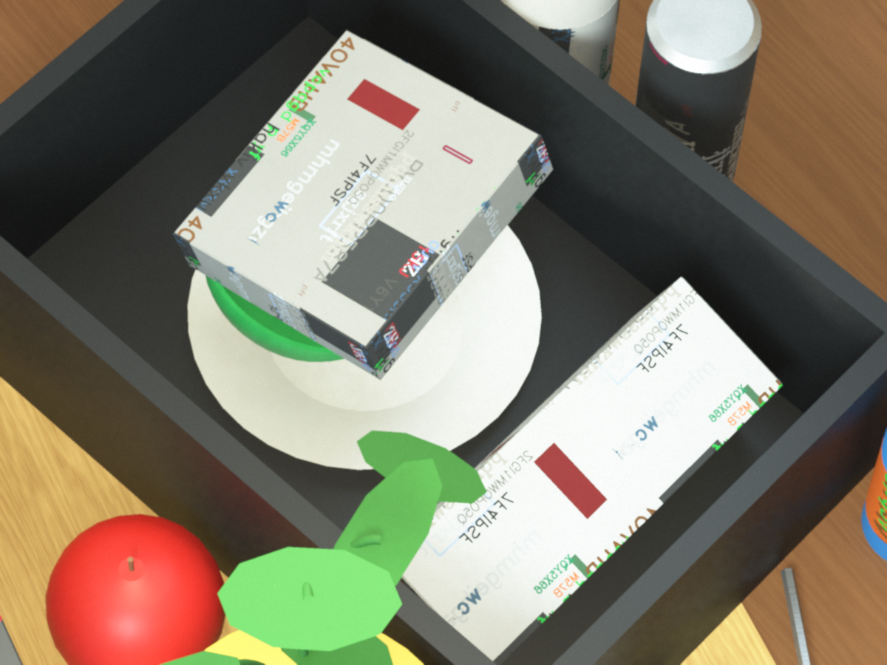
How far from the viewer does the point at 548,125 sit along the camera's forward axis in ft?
5.399

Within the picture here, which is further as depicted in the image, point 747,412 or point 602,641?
point 747,412

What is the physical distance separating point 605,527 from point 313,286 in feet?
0.554

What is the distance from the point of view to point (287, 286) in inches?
61.60

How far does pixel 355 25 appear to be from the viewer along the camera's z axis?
1725mm

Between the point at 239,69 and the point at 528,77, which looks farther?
the point at 239,69

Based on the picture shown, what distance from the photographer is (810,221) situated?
1.711m

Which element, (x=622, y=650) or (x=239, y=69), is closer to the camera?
(x=622, y=650)

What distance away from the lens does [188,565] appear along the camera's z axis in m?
1.538

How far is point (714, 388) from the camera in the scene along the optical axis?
157.9 cm

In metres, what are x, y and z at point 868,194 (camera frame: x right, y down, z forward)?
(0.209, -0.068, 1.719)

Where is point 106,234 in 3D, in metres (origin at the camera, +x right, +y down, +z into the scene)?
(-0.163, -0.047, 1.693)

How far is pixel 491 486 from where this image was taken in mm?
1539

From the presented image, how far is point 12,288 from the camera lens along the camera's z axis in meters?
1.552

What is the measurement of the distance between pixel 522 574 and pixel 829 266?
19.5 centimetres

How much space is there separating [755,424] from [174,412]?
0.298 meters

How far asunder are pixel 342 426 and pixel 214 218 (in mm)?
120
